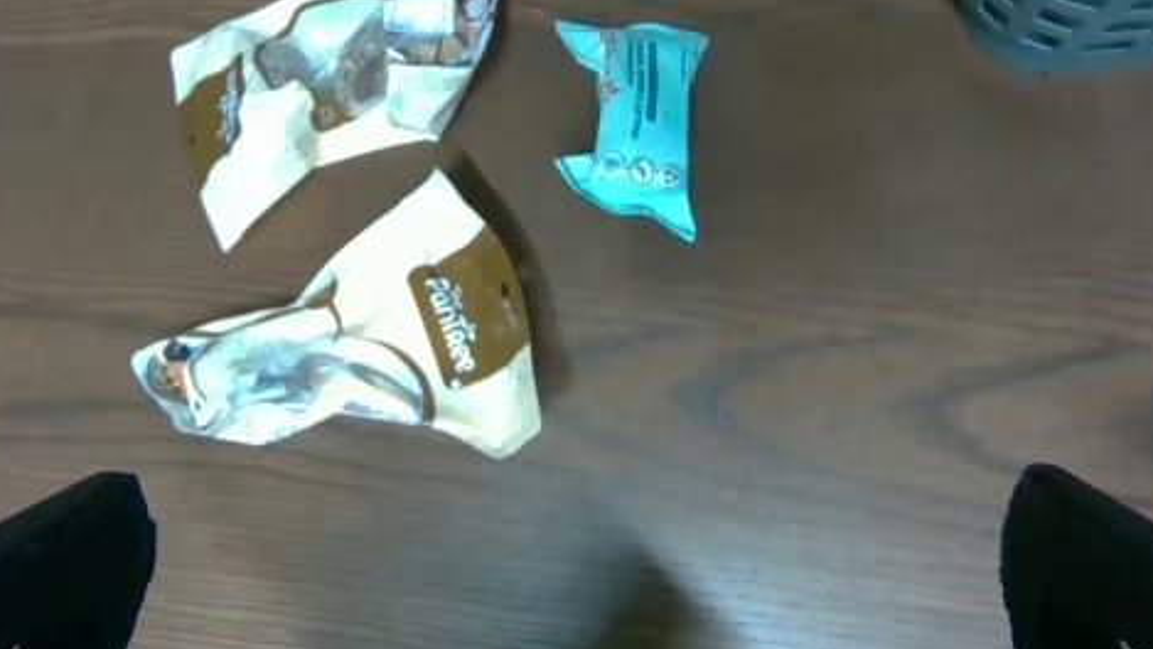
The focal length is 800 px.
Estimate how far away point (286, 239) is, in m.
0.48
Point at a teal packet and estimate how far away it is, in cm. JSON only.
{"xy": [633, 175], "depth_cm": 40.4}
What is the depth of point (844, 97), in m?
0.44
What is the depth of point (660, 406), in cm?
41.7
